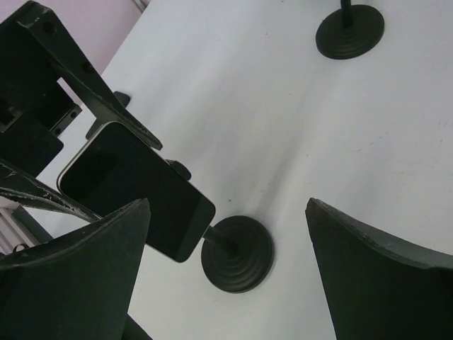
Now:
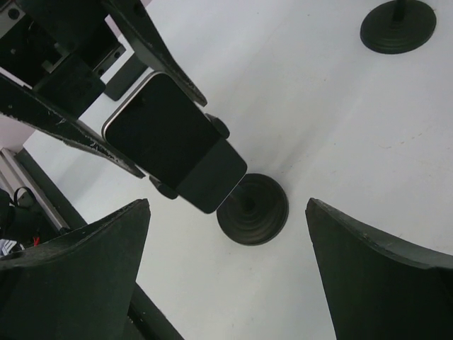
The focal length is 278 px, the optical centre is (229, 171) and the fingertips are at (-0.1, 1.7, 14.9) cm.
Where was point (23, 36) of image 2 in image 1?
out of view
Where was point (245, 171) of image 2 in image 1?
[214, 212]
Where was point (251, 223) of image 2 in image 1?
[237, 268]
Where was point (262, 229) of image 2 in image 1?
[250, 272]
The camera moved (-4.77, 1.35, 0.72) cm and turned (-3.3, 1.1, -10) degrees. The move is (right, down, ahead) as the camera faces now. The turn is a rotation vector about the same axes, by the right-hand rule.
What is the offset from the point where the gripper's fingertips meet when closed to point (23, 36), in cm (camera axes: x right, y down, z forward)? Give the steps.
Match in image 1: out of view, so can't triangulate
Depth by eye ≈ 17.8 cm
Right of the camera ≈ -13.4 cm
Down from the camera ≈ -8.8 cm
Offset = (right, down, depth) - fingertips = (-13.4, -8.8, 17.8) - (-0.1, 1.7, 14.9) = (-13.3, -10.5, 2.9) cm
Between the fingers? no
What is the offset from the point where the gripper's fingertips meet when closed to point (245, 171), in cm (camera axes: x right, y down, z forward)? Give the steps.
Match in image 1: (214, 212)
Lens distortion: small
Corrected for the turn = (214, 212) rotated by (3.3, -1.1, 10) degrees = (203, 192)
Disparity in x = 203 - 245 = -42 px
Pixels from centre = 203 - 229 = -26 px
Depth = (focal length * move right - pixels from centre * move ahead) / disparity = (278 * (-4.77) - (-26) * 0.72) / (-42) = (-1326.06 - (-18.72)) / (-42) = -1307.34 / (-42) = 31.1 cm
Right of the camera = (x - centre x) * depth / focal length = (245 - 229) * 31.1 / 278 = 1.8 cm
Down from the camera = (y - centre y) * depth / focal length = (171 - 171) * 31.1 / 278 = 0.0 cm
Offset = (right, down, depth) - fingertips = (1.8, 0.0, 31.1) - (-0.1, 1.7, 14.9) = (1.9, -1.7, 16.2) cm
Between the fingers? no
